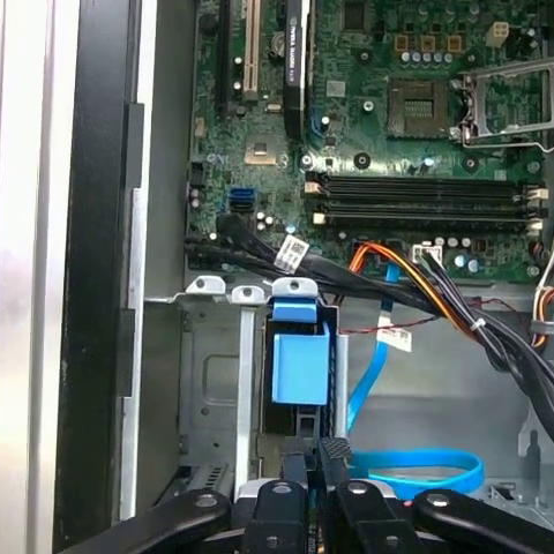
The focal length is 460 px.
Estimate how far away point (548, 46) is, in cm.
31.7
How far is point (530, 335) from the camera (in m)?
0.30
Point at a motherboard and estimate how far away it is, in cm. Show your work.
Position in the image: (329, 132)
Edges: (192, 136), (523, 141)
Span in the image = √((523 - 192)² + (141 - 136)²) = 331 px
Actual span ≈ 22.5 cm
Distance from the camera = focal length × actual span / span in the image = 460 × 22.5 / 331 = 31.3 cm
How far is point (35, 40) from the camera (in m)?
0.35
